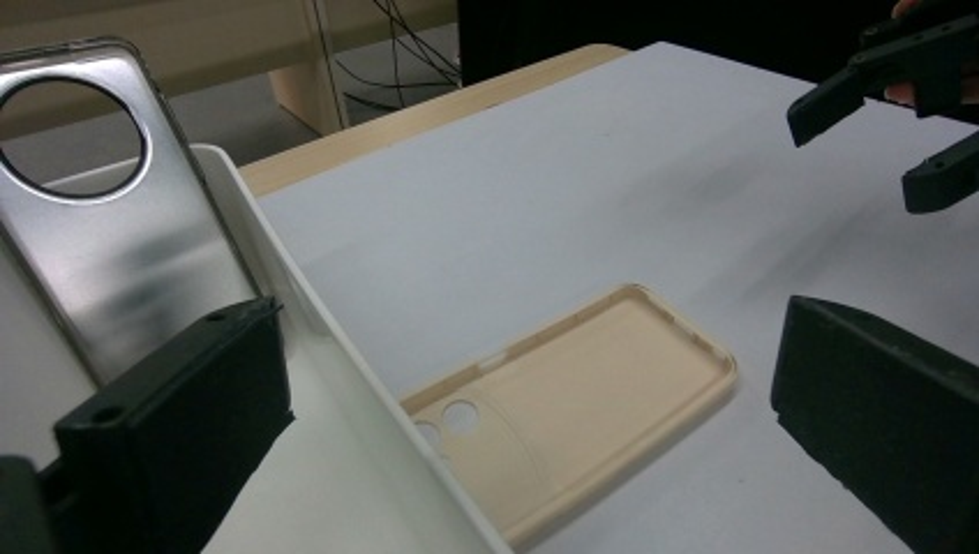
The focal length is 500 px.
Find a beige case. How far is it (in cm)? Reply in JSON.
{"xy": [539, 421], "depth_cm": 23.8}
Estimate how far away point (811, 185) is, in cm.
38.5
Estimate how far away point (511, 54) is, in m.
1.565
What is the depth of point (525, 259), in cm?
32.8
